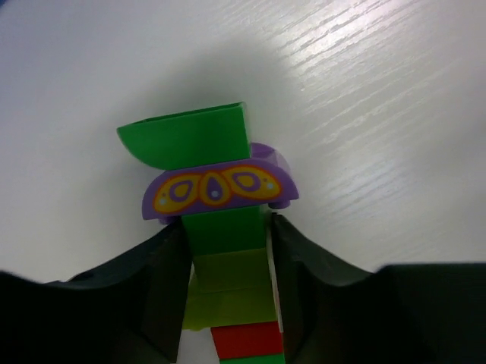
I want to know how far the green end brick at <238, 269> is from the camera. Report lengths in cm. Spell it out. Thirteen centimetres
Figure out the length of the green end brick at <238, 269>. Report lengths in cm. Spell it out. Three centimetres
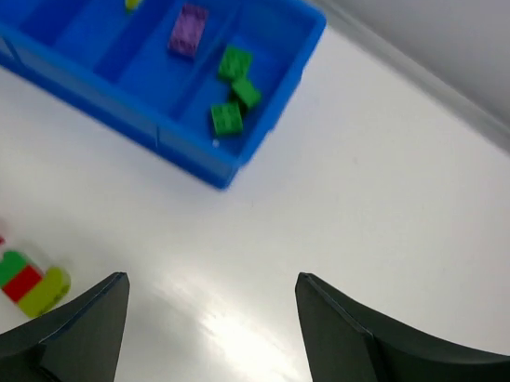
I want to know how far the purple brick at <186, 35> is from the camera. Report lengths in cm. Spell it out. Forty-one centimetres
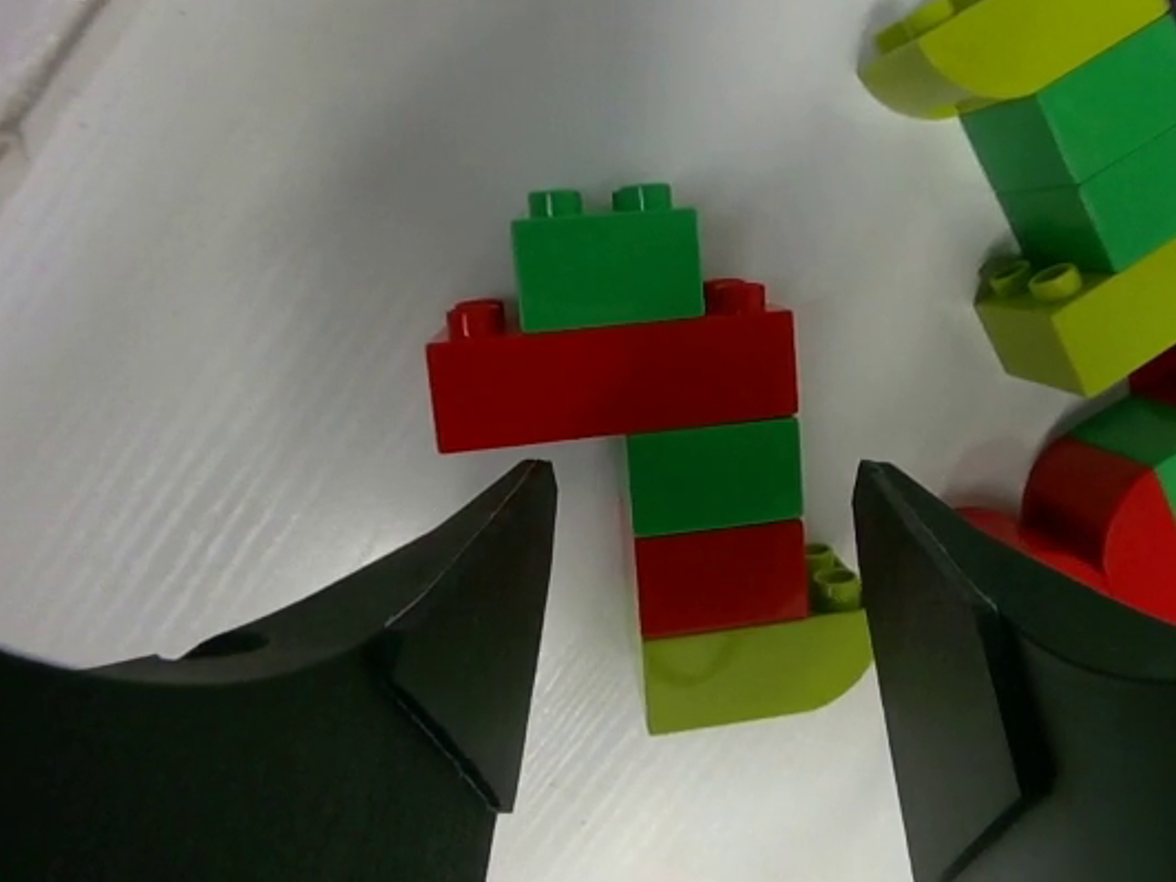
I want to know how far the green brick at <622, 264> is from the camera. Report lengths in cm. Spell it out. Fifteen centimetres
